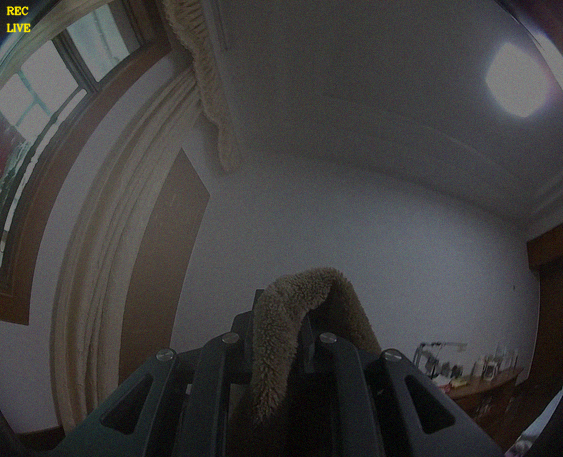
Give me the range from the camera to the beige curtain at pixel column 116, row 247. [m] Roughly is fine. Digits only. 0.8
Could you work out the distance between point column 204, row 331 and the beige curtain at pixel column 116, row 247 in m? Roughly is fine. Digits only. 1.2
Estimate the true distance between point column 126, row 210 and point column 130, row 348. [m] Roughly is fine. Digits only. 1.0
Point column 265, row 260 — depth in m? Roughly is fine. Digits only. 1.9
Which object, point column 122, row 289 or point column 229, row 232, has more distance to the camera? point column 229, row 232
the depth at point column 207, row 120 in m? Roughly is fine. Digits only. 1.6
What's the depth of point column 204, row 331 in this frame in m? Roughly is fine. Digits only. 1.6
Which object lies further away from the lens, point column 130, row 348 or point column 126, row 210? point column 130, row 348
